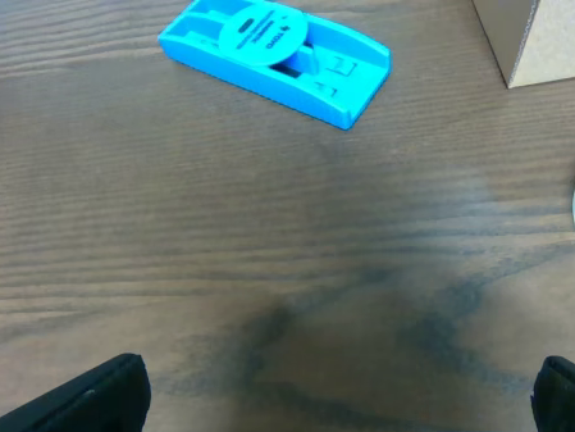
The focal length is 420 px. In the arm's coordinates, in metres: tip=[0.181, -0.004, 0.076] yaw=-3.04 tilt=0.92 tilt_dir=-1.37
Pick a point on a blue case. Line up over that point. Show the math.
Blue case: at (267, 46)
Going straight down, the gripper lands at: (360, 405)
Error right in the picture ≈ -0.047 m
Error up in the picture ≈ 0.186 m
Picture right, in the arm's axes = (cos(yaw), sin(yaw)) = (cos(-3.04), sin(-3.04)) = (-0.995, -0.101)
Picture up, in the arm's axes = (-sin(yaw), cos(yaw)) = (0.101, -0.995)
Move = error right × picture right + error up × picture up = -0.047 × (-0.995, -0.101) + 0.186 × (0.101, -0.995) = (0.066, -0.180) m
New position = tip + move = (0.181, -0.004) + (0.066, -0.180) = (0.247, -0.184) m
Length of the move = √(0.066² + (-0.180)²) = 0.192 m
Lined up before the move (within 0.02 m)? 0.192 ≥ 0.02, so no
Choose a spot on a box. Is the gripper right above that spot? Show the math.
Box: at (560, 39)
Going straight down, the gripper lands at: (360, 405)
Error right in the picture ≈ 0.108 m
Error up in the picture ≈ 0.171 m
Picture right, in the arm's axes = (cos(yaw), sin(yaw)) = (cos(-3.04), sin(-3.04)) = (-0.995, -0.101)
Picture up, in the arm's axes = (-sin(yaw), cos(yaw)) = (0.101, -0.995)
Move = error right × picture right + error up × picture up = 0.108 × (-0.995, -0.101) + 0.171 × (0.101, -0.995) = (-0.090, -0.181) m
New position = tip + move = (0.181, -0.004) + (-0.090, -0.181) = (0.091, -0.185) m
Length of the move = √((-0.090)² + (-0.181)²) = 0.202 m
Lined up (within 0.02 m)? 0.202 ≥ 0.02, so no
